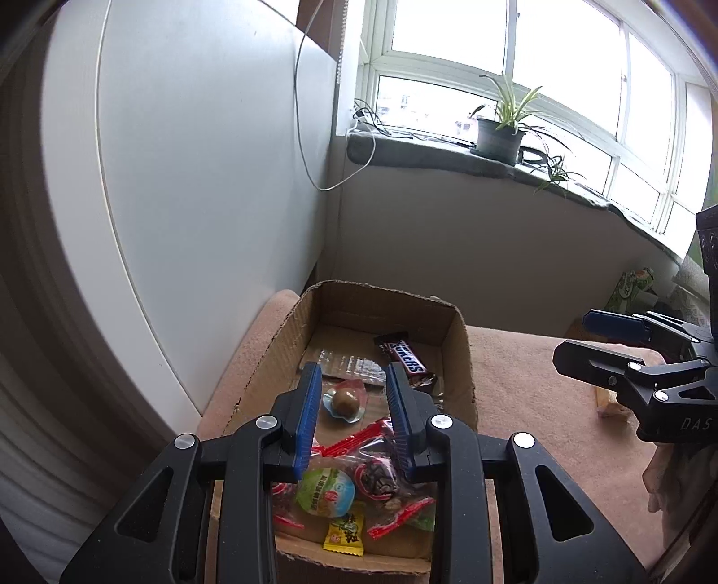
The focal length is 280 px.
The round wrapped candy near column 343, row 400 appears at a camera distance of 238 mm.
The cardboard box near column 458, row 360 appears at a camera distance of 259 mm.
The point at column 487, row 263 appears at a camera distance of 751 mm.
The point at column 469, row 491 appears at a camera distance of 50 mm.
